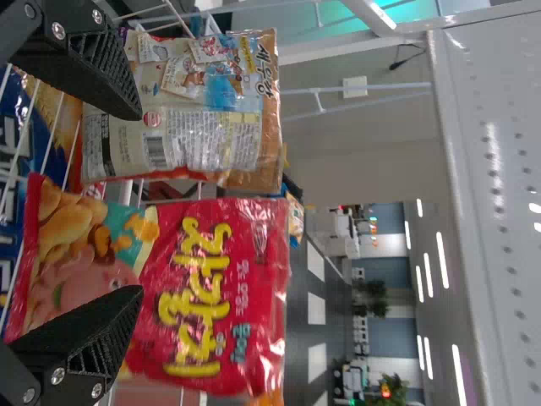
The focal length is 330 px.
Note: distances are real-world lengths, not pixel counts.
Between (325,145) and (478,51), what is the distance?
1.34 metres

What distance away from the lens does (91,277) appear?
0.24 metres

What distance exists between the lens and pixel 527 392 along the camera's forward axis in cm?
23.0

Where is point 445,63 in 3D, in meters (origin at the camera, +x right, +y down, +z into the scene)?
(0.165, -0.132, 0.317)

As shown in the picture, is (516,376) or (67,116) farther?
(67,116)

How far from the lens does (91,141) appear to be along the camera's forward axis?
1.001 feet

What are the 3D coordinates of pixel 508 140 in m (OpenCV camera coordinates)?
(0.199, -0.051, 0.281)

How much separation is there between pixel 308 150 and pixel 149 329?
1492 millimetres

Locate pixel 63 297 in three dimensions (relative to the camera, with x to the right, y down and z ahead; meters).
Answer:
(-0.151, 0.069, 0.238)

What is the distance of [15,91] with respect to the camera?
1.012ft

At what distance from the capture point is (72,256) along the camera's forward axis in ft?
0.81

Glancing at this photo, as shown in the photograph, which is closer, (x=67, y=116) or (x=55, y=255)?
(x=55, y=255)

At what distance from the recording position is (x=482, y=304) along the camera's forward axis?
0.25 meters

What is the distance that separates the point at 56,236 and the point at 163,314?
102 mm

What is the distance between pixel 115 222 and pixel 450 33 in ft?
1.17

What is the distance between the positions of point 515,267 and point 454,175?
85mm

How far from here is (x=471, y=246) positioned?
0.872 feet

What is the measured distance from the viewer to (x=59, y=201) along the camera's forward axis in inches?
10.51

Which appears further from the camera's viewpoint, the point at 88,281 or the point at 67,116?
the point at 67,116

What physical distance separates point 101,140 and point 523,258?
36.7cm

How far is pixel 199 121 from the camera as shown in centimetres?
30.5
